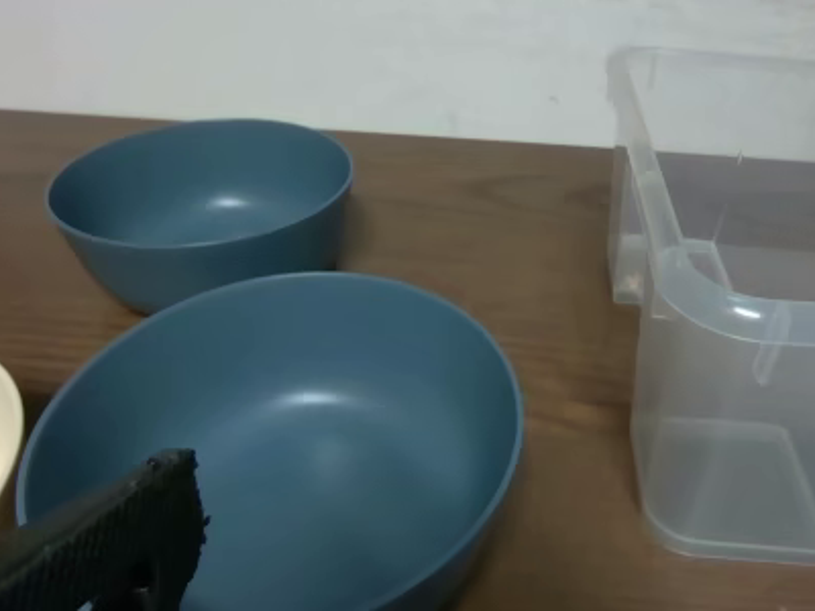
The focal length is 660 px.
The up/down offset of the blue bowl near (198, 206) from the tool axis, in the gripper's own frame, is 10.6 centimeters down.
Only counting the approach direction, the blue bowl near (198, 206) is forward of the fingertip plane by 35.4 centimeters.
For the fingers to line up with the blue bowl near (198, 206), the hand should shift 21.4 centimeters to the left.
